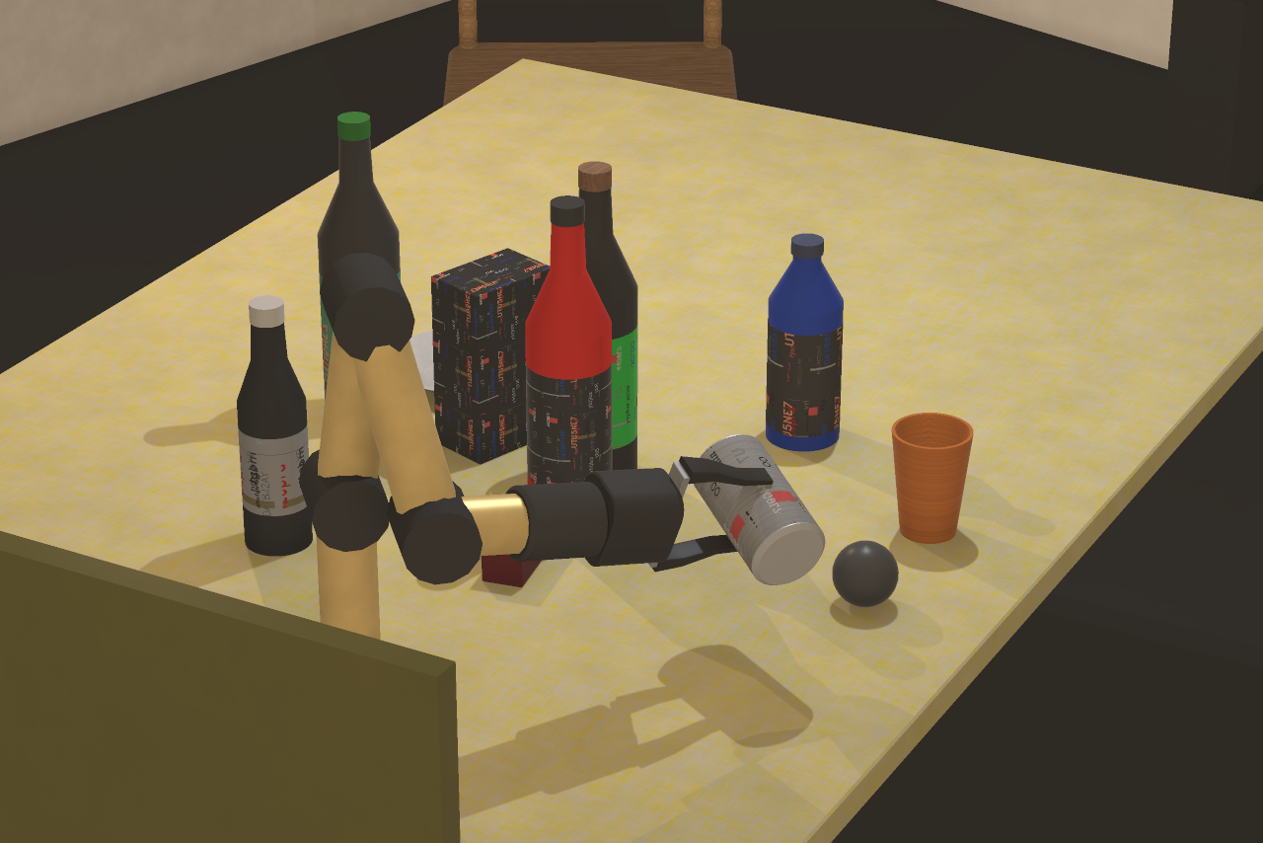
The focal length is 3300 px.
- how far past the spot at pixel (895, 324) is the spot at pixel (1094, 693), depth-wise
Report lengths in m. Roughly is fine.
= 1.0
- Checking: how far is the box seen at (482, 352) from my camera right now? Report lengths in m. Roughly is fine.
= 3.0
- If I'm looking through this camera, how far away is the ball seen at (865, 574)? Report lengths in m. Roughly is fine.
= 2.8
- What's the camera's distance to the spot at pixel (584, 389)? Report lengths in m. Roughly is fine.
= 2.9
